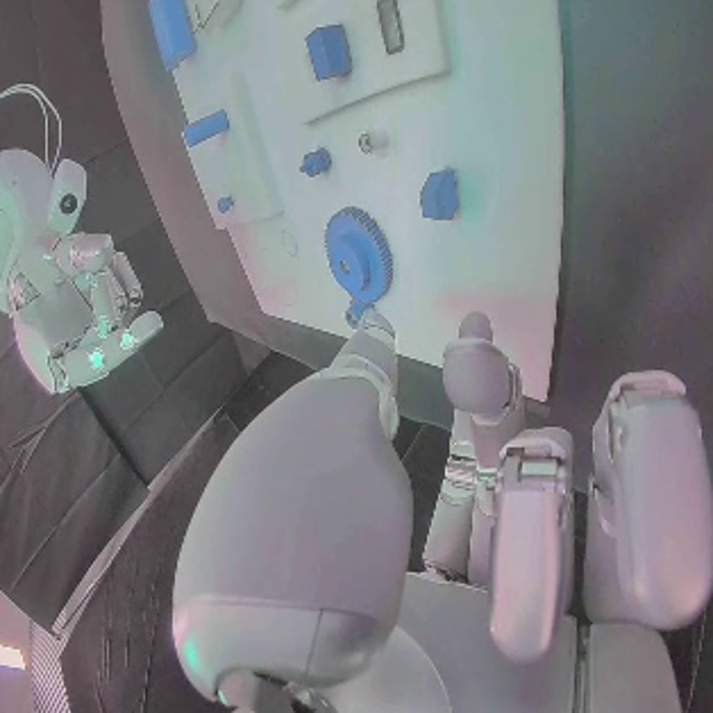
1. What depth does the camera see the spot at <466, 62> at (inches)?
4.5
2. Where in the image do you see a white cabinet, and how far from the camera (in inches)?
not visible
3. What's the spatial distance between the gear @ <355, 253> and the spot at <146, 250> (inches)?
42.5
